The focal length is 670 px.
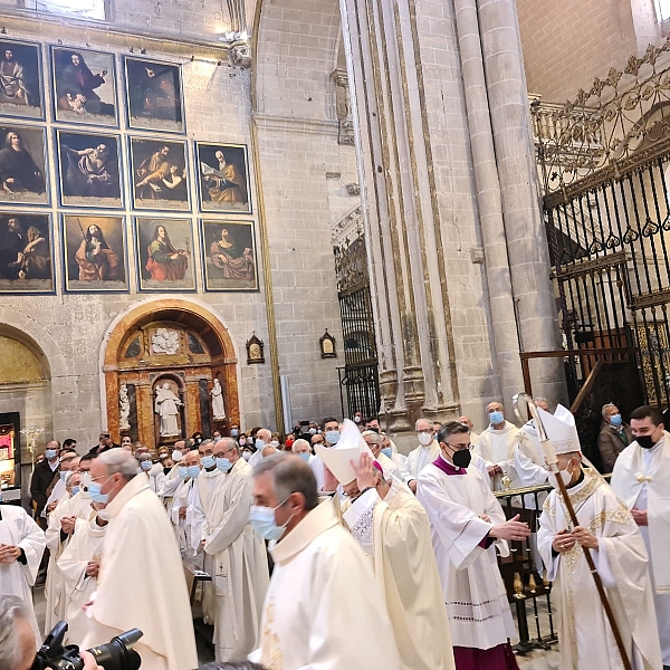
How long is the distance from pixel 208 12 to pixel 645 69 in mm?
11377

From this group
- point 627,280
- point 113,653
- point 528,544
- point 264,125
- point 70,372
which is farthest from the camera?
point 264,125

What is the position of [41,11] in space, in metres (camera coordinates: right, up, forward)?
(-6.93, 7.65, 15.86)

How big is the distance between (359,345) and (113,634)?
46.5 feet

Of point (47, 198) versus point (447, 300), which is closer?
point (447, 300)

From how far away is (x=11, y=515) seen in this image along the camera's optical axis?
5520 millimetres

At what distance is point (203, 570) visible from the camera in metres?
6.93

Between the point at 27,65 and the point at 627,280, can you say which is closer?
the point at 627,280

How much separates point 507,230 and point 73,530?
7.52 metres

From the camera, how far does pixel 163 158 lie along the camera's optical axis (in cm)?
1686

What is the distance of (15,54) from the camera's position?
1555 cm

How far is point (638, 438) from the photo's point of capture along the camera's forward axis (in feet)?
15.7

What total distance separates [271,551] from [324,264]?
15.9 meters

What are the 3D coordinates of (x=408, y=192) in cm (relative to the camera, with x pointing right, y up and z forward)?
(113, 219, 1032)

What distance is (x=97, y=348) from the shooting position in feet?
50.2

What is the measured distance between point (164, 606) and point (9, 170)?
47.4 feet

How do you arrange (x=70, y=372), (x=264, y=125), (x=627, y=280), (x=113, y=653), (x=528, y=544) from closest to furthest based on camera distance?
(x=113, y=653)
(x=528, y=544)
(x=627, y=280)
(x=70, y=372)
(x=264, y=125)

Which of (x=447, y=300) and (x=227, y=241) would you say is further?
(x=227, y=241)

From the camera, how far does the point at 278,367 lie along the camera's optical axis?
1692cm

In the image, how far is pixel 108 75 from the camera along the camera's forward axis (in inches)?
651

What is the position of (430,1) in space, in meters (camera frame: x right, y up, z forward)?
(1.51, 5.26, 10.58)

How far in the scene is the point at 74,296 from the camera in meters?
15.3

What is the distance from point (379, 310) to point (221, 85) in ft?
33.6
